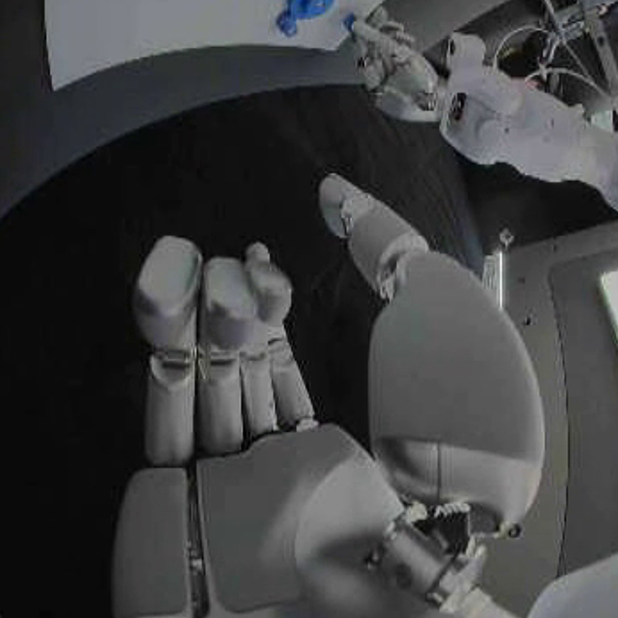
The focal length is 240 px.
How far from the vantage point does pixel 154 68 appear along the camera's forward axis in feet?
0.517

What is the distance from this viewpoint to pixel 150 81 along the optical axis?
0.554 feet

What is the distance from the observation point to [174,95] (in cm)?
21.5

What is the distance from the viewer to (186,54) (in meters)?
0.170

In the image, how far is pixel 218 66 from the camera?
0.718 feet

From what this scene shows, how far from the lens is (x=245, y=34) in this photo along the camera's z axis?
0.628 feet

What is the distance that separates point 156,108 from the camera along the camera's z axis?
212 millimetres

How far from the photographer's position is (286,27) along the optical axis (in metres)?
0.194
